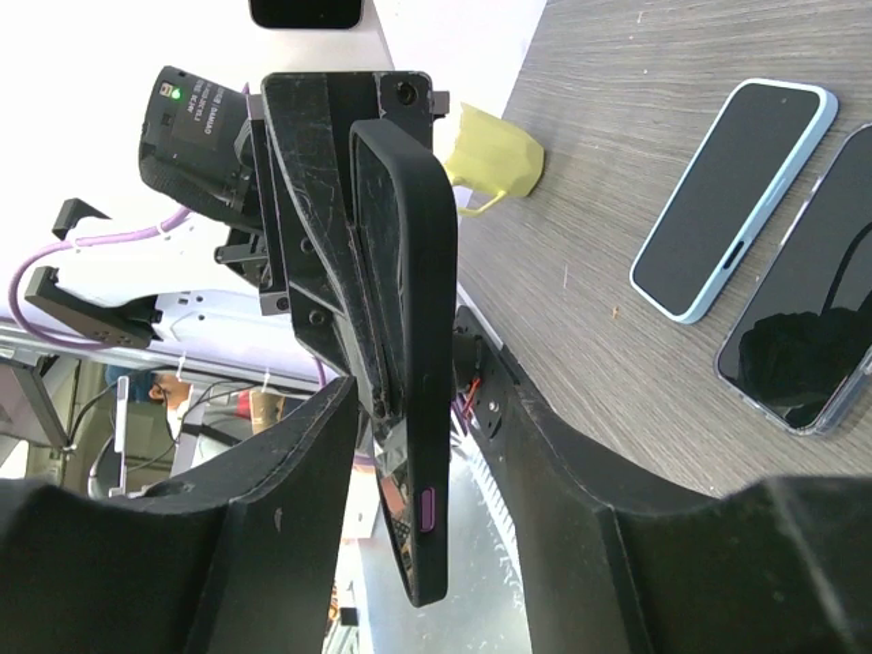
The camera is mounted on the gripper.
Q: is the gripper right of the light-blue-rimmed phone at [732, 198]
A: no
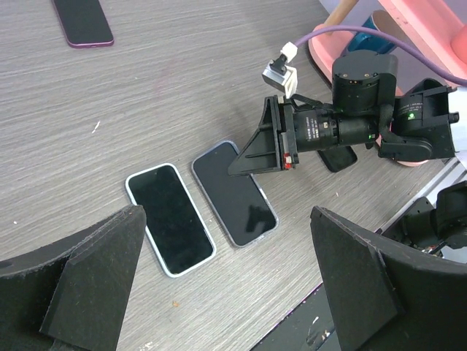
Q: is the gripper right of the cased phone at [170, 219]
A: yes
